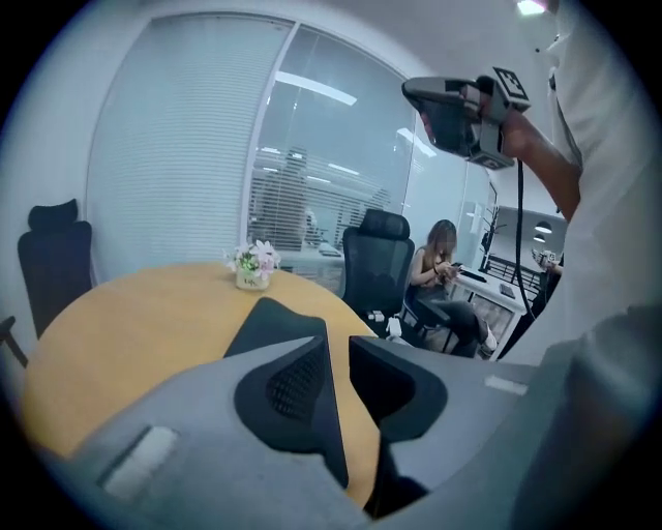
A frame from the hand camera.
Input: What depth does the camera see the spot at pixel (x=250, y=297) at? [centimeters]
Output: 50 cm
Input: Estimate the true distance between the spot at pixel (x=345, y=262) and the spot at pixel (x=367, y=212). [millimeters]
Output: 348 mm
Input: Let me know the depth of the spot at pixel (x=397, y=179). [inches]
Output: 42 in
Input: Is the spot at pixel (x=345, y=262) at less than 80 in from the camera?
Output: yes
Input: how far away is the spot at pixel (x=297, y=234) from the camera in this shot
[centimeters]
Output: 91 cm
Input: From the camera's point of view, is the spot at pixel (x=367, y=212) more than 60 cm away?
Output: yes
